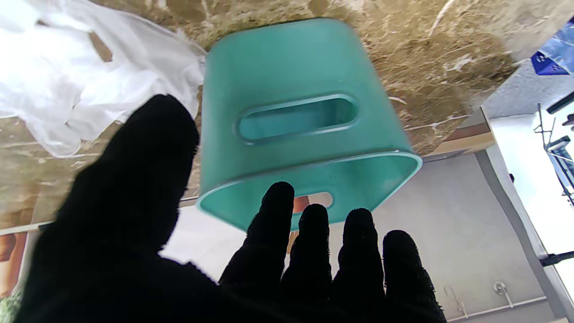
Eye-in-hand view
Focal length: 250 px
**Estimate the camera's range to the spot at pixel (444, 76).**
Roughly 34 centimetres

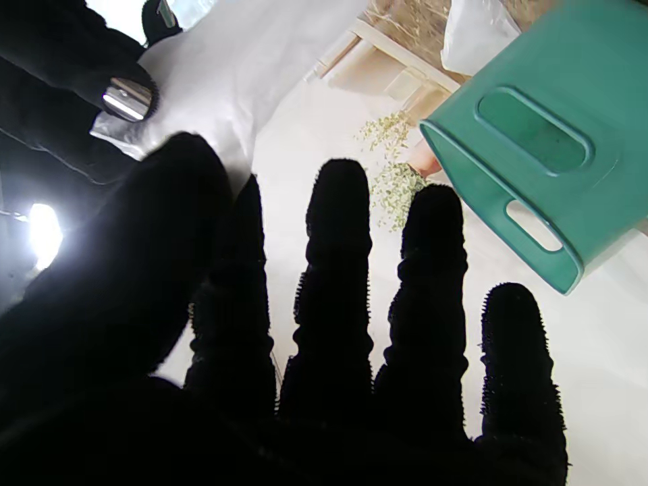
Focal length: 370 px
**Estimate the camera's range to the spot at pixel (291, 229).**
Roughly 88 centimetres

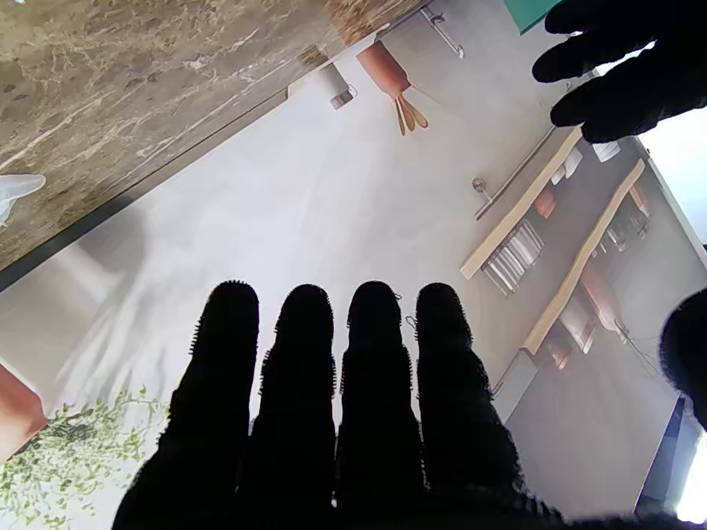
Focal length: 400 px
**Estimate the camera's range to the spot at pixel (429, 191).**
Roughly 74 centimetres

